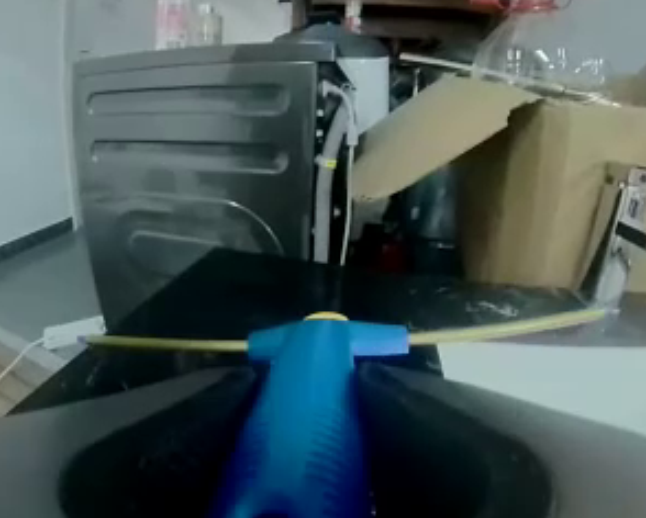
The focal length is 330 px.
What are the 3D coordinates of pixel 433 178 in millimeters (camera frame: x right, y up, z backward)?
(482, 337, -1364)

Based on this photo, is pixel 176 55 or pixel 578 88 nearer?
pixel 578 88

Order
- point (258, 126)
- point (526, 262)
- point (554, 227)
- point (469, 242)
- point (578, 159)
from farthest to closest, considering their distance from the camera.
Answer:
point (469, 242) > point (258, 126) > point (526, 262) > point (554, 227) > point (578, 159)

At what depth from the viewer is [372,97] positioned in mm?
1142

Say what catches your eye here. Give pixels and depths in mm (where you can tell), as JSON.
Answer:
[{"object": "thin yellow blade", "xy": [524, 328]}, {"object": "cardboard box", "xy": [537, 189], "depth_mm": 364}, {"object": "squeegee", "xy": [299, 488]}, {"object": "metal appliance", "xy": [198, 163], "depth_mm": 525}, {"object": "faucet", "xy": [627, 244]}, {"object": "black counter", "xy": [181, 301], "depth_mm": 320}]

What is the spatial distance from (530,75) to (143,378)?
601 mm

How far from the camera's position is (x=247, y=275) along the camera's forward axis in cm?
38.6

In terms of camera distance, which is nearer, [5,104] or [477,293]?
[477,293]

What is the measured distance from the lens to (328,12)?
1.804 metres

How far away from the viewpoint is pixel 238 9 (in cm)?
306.5

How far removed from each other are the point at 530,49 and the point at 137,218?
2.456 feet

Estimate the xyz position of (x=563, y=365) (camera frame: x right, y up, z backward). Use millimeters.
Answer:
(216, -102, -265)

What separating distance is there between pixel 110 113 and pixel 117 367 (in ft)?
1.675

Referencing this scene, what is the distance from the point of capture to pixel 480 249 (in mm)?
560

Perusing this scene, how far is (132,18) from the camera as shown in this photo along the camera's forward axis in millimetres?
1789

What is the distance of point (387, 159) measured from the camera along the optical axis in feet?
1.493

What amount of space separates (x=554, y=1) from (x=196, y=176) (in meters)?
0.686

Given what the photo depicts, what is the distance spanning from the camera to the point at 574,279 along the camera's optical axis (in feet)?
1.265
